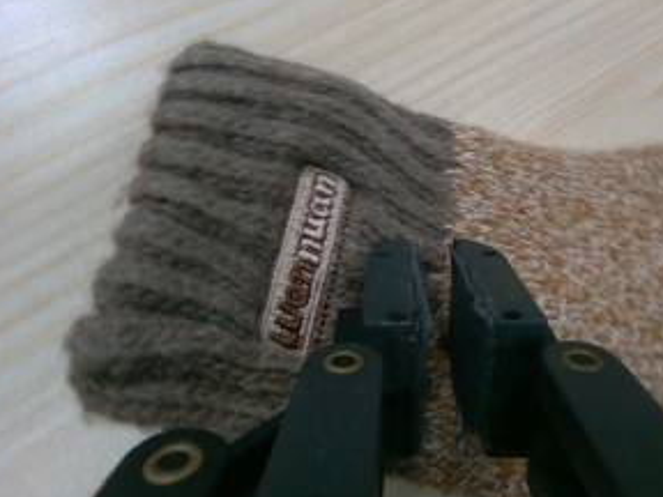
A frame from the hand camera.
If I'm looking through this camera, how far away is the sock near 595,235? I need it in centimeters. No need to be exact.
Close to 13 cm.
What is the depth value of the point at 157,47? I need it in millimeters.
Somewhere near 162 mm.
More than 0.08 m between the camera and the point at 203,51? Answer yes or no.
Yes
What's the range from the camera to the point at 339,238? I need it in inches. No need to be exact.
5 in.
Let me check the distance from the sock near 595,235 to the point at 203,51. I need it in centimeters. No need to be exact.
About 13 cm.
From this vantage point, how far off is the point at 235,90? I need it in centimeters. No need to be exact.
14 cm.
